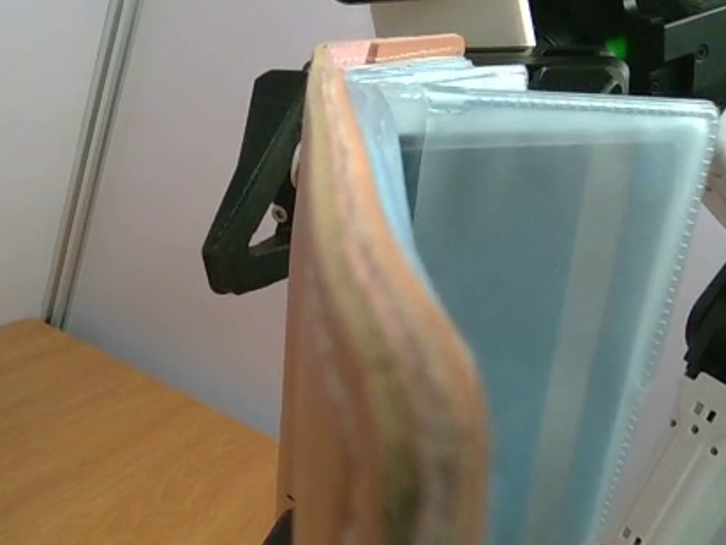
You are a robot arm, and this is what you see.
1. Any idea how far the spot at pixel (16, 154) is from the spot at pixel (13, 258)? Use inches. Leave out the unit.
5.6
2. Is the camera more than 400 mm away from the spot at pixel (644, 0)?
No.
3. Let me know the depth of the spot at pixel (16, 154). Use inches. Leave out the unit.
32.6
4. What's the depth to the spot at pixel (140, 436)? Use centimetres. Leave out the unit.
77.8
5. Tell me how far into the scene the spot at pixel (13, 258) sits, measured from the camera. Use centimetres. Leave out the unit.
88.4
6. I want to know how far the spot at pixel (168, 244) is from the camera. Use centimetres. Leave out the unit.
93.1
